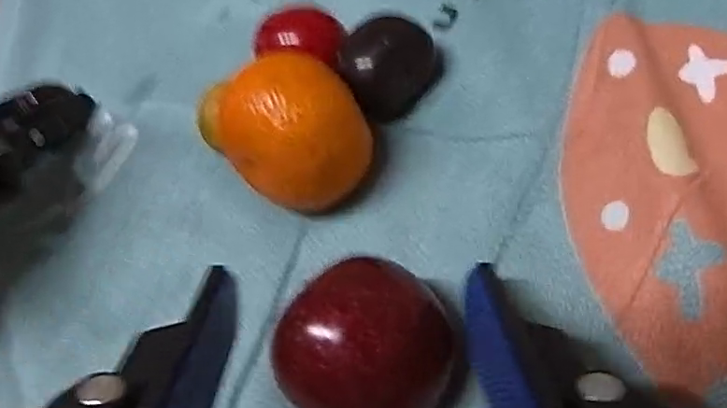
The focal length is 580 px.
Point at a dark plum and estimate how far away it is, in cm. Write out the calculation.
Pixel: (386, 65)
Endpoints: (359, 24), (419, 102)
Apparent span = √((419 - 359)² + (102 - 24)²) = 98 px
Real span ≈ 2.9 cm
Depth = focal length · real span / apparent span = 580 · 2.9 / 98 = 17.2 cm
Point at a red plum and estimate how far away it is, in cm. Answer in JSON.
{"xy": [363, 344], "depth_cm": 10.6}
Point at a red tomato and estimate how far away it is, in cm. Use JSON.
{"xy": [298, 33], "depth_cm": 18.0}
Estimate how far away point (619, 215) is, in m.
0.123
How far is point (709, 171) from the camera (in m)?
0.119
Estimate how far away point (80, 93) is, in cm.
25.2
